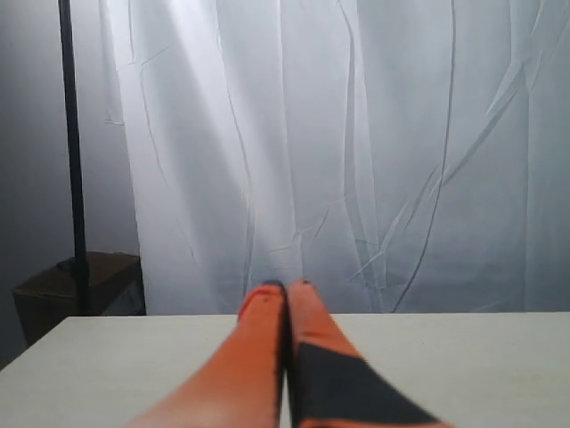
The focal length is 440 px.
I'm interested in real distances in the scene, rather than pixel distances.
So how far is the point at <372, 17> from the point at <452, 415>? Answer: 61.3 cm
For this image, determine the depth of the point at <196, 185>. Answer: 84.0 cm
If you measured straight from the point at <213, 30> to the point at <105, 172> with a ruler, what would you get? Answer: 38.9 cm
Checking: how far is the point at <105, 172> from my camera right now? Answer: 94.5 cm
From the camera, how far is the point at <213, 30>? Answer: 78.4 cm
